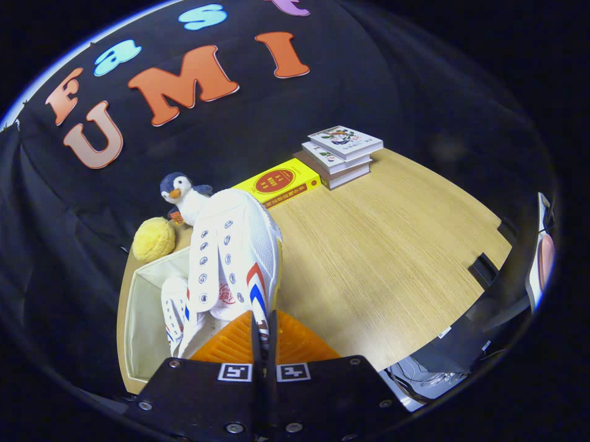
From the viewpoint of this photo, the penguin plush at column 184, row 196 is 21 inches away.
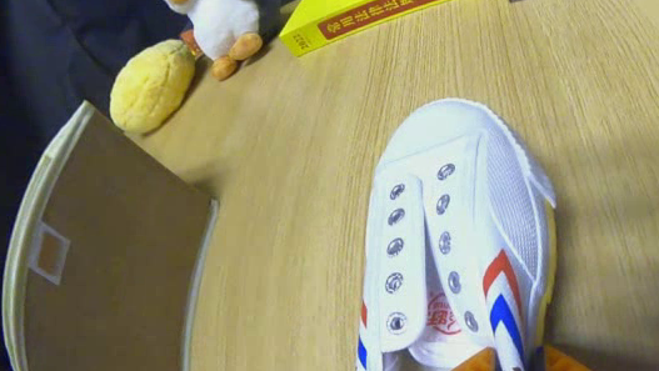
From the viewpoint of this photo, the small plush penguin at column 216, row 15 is 21 inches away.
